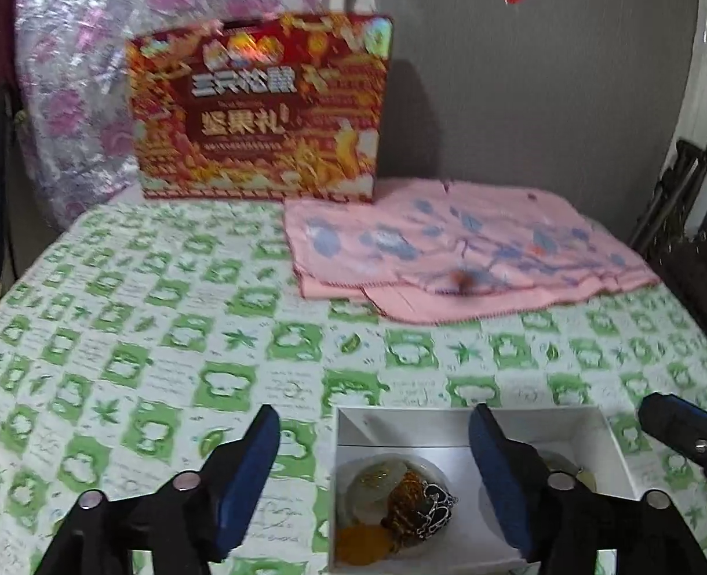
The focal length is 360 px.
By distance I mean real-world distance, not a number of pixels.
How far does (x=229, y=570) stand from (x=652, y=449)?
33.3 centimetres

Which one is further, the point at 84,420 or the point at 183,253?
the point at 183,253

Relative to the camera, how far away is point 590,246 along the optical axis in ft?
1.575

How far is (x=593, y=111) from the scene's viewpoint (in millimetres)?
562

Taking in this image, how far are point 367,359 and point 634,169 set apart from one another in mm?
809

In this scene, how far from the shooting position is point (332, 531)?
131mm

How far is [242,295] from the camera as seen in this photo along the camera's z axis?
1.070 ft

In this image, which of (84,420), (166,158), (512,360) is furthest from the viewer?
(166,158)

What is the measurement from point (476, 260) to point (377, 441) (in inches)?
10.11

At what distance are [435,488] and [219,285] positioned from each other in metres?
0.267

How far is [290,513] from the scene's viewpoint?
172mm

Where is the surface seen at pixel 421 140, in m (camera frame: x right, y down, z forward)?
(0.127, -0.289, 0.649)

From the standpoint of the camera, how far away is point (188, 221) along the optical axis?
1.450 ft

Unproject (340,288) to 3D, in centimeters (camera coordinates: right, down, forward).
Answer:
(-1.2, 0.0, 32.3)

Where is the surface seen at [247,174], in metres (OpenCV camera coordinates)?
(-0.159, -0.170, 0.500)

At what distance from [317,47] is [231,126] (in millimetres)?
164

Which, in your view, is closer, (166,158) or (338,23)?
(338,23)

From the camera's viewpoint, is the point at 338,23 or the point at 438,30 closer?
the point at 338,23

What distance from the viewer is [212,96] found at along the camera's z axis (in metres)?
0.427

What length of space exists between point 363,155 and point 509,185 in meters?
0.379

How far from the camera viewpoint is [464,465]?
204mm

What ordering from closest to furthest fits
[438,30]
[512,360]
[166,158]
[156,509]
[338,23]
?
[156,509], [512,360], [338,23], [166,158], [438,30]

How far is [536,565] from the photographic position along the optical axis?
14.3 centimetres
